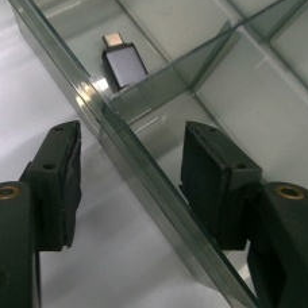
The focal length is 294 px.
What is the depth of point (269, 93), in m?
0.091
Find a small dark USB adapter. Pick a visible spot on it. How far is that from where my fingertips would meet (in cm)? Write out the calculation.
Where the fingertips would meet: at (140, 162), depth ≈ 11.2 cm
Small dark USB adapter: at (124, 64), depth ≈ 11.8 cm
Forward = object depth - fingertip depth = 11.8 - 11.2 = 0.6 cm
Right of the fingertips ≈ -0.6 cm
Down from the fingertips ≈ -3.9 cm
Straight-line distance = √(forward² + right² + down²) = √(0.6² + (-0.6)² + (-3.9)²) = 4.0 cm
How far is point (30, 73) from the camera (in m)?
0.122
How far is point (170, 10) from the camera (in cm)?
10.8
